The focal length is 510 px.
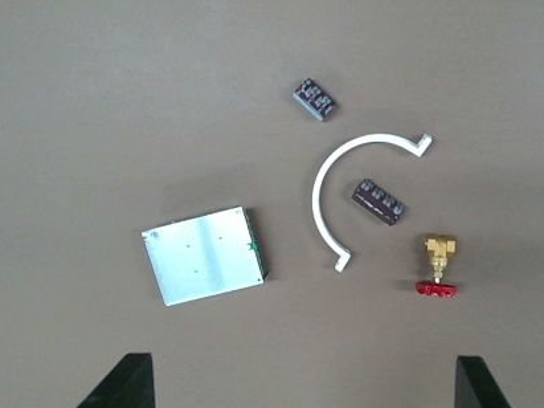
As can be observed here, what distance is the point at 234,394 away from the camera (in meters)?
0.70

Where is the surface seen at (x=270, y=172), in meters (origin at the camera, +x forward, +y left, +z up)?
(0.648, 0.000, 0.039)

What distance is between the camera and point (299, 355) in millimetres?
680

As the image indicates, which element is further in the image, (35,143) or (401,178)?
(35,143)

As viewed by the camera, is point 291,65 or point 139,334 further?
point 139,334

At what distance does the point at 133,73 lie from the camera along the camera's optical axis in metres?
0.66

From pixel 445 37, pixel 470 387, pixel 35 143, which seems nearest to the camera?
pixel 470 387

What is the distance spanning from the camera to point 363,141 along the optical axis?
0.62 meters

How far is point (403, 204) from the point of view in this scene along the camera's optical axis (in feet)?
2.06

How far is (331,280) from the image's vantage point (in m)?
0.66

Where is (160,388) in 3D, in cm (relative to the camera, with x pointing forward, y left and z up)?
(71.8, 14.7, -24.8)

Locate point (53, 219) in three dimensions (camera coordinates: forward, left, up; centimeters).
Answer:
(70.3, 28.0, -1.9)

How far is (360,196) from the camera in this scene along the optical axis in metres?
0.61

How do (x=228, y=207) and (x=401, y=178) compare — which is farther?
(x=228, y=207)

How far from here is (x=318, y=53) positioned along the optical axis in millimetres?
615

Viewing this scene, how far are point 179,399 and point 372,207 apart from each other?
37.1 centimetres

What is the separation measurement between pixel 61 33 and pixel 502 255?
2.014ft

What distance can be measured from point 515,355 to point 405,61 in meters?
0.40

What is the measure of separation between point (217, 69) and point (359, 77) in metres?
0.17

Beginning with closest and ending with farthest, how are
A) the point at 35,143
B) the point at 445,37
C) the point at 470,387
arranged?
the point at 470,387 → the point at 445,37 → the point at 35,143

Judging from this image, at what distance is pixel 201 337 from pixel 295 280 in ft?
0.49

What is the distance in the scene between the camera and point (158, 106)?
657 mm

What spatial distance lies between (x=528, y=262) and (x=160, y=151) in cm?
48.5
